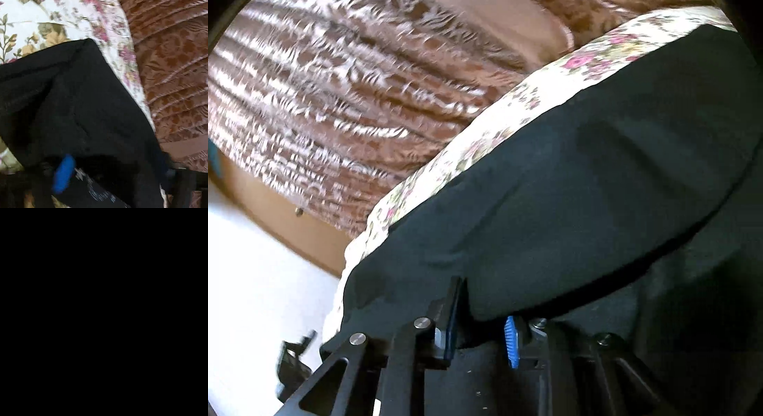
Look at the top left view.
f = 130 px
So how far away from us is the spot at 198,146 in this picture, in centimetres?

The depth of the spot at 198,146 is 55.0 cm.

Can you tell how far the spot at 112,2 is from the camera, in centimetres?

The depth of the spot at 112,2 is 42.4 cm.

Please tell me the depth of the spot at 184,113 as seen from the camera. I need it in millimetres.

In this image, the depth of the spot at 184,113 is roughly 581 mm.

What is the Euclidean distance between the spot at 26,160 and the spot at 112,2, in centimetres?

The estimated distance from the spot at 112,2 to the spot at 26,160 is 58.5 cm.

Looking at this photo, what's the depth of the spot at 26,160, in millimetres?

From where the picture was taken, the spot at 26,160 is about 78 mm away.

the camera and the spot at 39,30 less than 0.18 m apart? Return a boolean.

True

